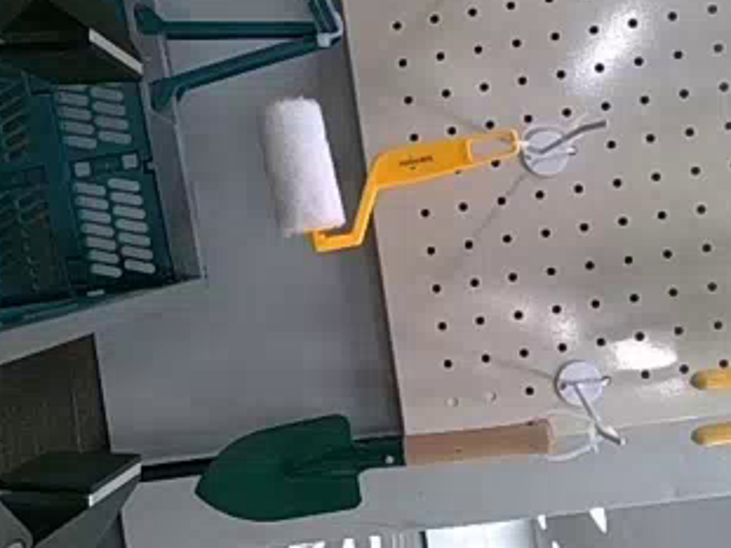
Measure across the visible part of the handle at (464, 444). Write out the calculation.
Physical span ~ 8.8 cm
Edges: (404, 450), (554, 436)
Span in pixels = sqrt((554 - 404)**2 + (450 - 436)**2) = 151 px
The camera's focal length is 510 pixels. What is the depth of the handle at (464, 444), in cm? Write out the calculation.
Distance = focal length * physical span / span in pixels = 510 * 8.8 / 151 = 29.7 cm
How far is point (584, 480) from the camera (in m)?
0.412
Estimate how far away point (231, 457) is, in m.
0.298
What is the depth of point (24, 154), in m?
0.325
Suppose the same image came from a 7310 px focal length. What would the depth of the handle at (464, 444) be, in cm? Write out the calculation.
Distance = focal length * physical span / span in pixels = 7310 * 8.8 / 151 = 426.0 cm
